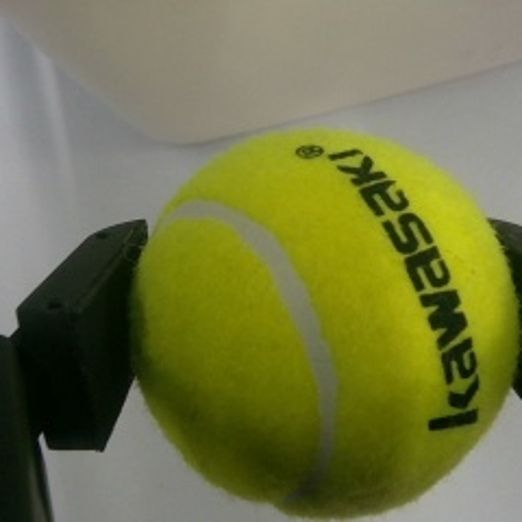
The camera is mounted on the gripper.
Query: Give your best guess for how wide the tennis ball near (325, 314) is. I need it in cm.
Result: It measures about 6.2 cm.
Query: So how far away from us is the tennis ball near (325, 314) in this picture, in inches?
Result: 2.5 in.
